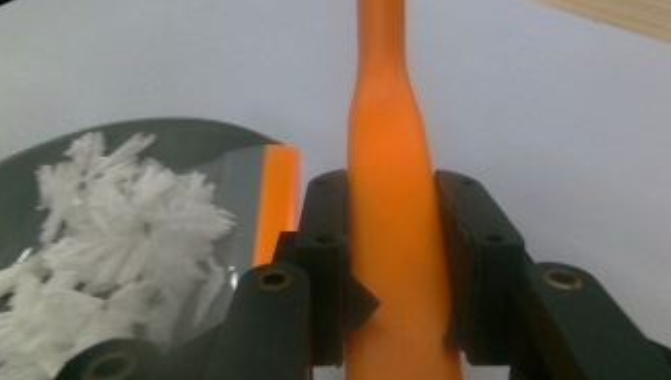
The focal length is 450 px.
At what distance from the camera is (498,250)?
76 mm

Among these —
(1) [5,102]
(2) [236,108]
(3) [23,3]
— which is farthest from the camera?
(3) [23,3]

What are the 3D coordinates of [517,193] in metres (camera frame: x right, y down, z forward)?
(0.084, 0.001, 0.205)

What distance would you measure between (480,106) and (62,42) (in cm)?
29.7

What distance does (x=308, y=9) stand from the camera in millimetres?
324

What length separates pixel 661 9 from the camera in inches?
12.62

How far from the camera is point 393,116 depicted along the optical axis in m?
0.138

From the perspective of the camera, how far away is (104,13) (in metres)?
0.351

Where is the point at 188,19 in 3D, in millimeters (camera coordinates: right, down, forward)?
(-108, -126, 332)

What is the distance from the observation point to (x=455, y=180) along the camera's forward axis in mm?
113

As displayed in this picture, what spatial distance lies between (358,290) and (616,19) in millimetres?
337

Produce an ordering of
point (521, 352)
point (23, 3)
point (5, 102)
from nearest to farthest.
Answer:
point (521, 352) → point (5, 102) → point (23, 3)

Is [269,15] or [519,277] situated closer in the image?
[519,277]

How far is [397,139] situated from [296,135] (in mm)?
123

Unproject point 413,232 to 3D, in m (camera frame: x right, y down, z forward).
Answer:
(0.017, 0.009, 0.096)

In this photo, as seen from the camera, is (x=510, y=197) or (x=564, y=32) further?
(x=564, y=32)

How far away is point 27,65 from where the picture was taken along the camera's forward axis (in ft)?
1.031

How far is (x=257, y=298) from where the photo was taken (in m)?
0.068

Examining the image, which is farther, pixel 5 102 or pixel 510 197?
pixel 5 102

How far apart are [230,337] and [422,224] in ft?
0.173

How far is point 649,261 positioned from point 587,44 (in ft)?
0.497

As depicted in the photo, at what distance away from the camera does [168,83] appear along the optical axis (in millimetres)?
285

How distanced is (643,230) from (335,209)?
0.531 feet
